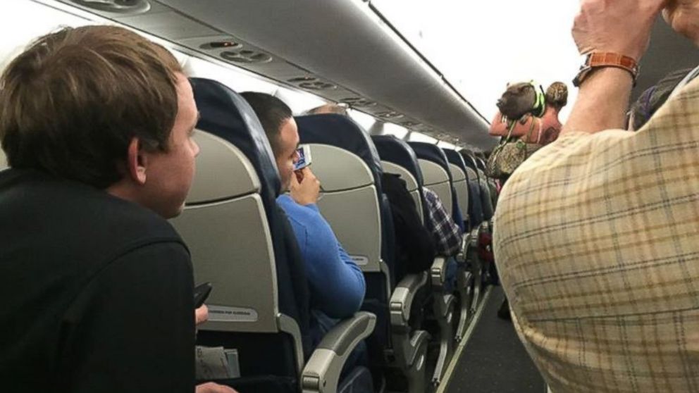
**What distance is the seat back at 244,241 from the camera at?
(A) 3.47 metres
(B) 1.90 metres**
(B) 1.90 metres

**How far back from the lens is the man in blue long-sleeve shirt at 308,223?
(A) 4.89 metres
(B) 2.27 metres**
(B) 2.27 metres

